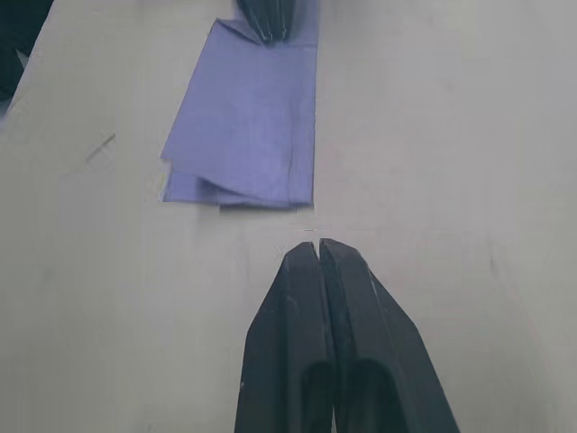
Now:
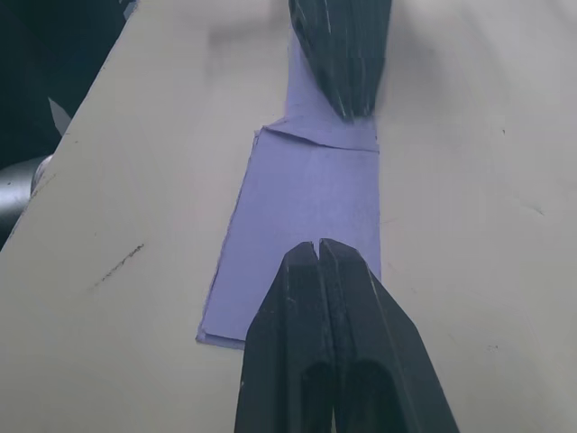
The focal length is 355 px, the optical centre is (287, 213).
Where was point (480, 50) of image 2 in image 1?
out of view
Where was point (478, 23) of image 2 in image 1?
out of view
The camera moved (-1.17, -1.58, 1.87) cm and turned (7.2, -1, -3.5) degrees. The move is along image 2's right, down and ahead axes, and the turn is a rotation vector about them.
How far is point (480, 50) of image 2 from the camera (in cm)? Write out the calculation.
Match in image 1: out of view, so can't triangulate
Depth ≈ 15.8 cm
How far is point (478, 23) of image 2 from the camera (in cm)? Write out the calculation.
Match in image 1: out of view, so can't triangulate
Depth ≈ 16.8 cm
